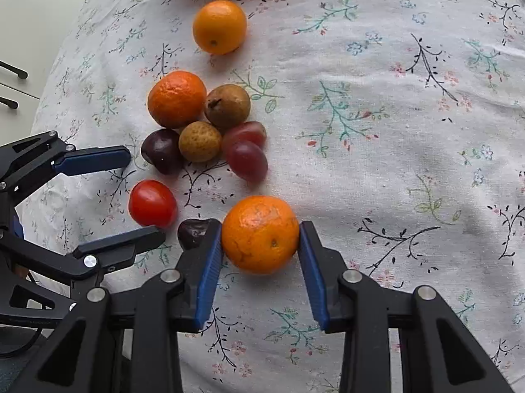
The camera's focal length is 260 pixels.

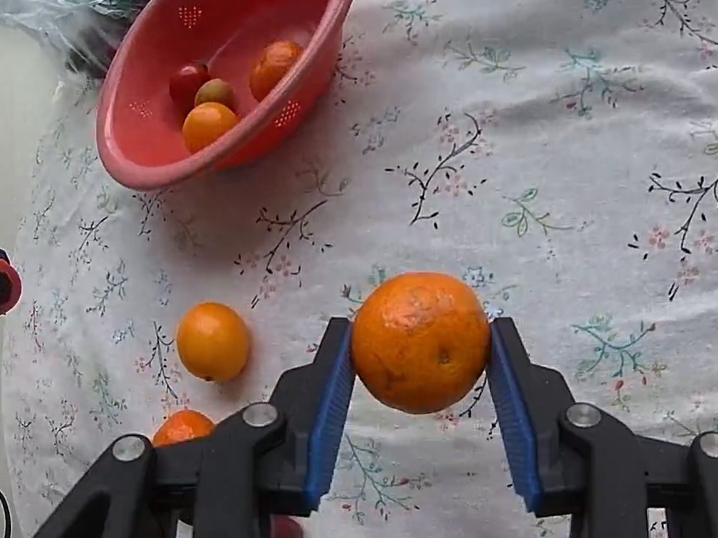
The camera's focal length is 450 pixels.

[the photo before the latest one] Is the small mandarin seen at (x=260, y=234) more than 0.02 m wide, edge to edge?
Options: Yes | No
Yes
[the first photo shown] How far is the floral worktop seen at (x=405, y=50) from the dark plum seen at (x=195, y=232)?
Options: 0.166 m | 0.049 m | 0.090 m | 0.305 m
0.166 m
